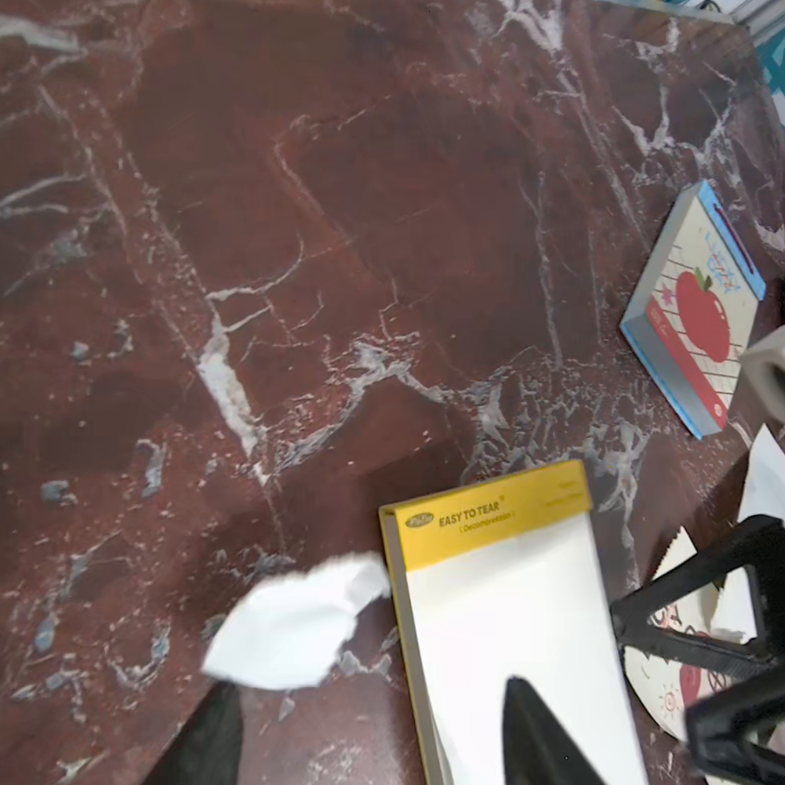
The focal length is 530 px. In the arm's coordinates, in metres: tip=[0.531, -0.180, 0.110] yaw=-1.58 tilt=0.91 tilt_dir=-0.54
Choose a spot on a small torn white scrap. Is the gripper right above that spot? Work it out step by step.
Small torn white scrap: pixel (294, 626)
Where the gripper would land: (225, 645)
Error right in the picture ~ 0.022 m
Error up in the picture ~ 0.004 m
Picture right, in the arm's axes = (cos(yaw), sin(yaw)) = (cos(-1.58), sin(-1.58)) = (-0.009, -1.000)
Picture up, in the arm's axes = (-sin(yaw), cos(yaw)) = (1.000, -0.009)
Move = error right * picture right + error up * picture up = 0.022 * (-0.009, -1.000) + 0.004 * (1.000, -0.009) = (0.004, -0.022) m
Target = tip + move = (0.531, -0.180) + (0.004, -0.022) = (0.535, -0.202) m
Distance to move = sqrt(0.004**2 + (-0.022)**2) = 0.022 m
Lined up (within 0.02 m)? 0.022 >= 0.02, so no
